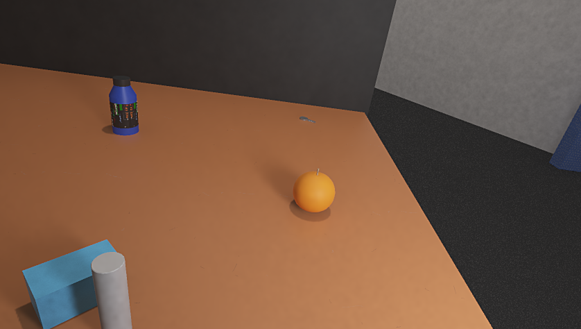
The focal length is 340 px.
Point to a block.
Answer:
(64, 284)

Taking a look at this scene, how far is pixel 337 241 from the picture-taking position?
479 millimetres

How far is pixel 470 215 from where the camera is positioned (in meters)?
1.942

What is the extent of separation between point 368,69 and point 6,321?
0.923 m

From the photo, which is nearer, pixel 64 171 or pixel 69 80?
pixel 64 171

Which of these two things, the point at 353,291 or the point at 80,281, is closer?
the point at 80,281

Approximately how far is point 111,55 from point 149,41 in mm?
117

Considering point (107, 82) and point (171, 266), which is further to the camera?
point (107, 82)

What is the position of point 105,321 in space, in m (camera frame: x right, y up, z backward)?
(-0.159, -0.134, -0.295)

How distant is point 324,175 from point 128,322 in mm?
316

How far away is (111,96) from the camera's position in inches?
25.49

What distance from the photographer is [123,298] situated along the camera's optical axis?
294 millimetres

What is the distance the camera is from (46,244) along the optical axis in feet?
1.319

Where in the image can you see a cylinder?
[111, 291]

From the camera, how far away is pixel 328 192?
1.664 feet

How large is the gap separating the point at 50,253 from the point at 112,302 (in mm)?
162

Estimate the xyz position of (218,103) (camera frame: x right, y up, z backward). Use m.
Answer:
(-0.195, 0.163, -0.928)

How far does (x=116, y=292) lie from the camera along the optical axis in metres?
0.285

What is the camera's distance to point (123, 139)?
2.187 feet

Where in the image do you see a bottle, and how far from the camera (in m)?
(123, 107), 0.656 m
